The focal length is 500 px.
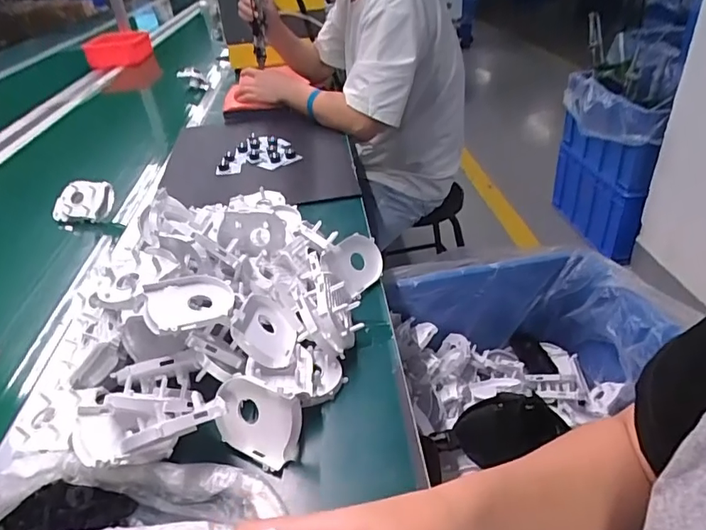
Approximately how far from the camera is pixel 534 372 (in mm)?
876

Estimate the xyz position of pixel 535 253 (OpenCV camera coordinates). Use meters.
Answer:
(0.329, -0.020, 0.900)

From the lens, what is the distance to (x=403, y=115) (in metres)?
1.035

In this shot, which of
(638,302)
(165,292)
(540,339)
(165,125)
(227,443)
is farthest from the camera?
(165,125)

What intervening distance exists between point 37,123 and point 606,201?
168.3cm

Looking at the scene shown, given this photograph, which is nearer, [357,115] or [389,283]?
[389,283]

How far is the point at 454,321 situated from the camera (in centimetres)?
91.8

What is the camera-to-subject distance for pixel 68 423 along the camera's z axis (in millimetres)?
443

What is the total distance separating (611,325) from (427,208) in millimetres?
587

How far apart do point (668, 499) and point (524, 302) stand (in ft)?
2.231

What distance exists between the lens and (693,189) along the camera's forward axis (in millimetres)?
1349

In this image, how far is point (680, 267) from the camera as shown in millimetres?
1488

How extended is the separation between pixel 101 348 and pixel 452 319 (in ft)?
2.006

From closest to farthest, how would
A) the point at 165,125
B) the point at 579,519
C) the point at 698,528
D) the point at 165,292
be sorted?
1. the point at 698,528
2. the point at 579,519
3. the point at 165,292
4. the point at 165,125

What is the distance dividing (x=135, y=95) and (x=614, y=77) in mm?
1667

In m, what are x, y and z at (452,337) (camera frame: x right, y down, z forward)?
(0.183, 0.132, 0.914)

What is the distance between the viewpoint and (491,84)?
2.364 m

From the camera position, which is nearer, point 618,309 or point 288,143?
point 618,309

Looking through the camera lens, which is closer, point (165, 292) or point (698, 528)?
point (698, 528)

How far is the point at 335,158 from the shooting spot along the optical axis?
1014 mm

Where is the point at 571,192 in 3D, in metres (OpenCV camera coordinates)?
(0.730, -0.243, 1.664)

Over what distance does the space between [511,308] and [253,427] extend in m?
0.620

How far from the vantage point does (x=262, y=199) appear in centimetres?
75.8
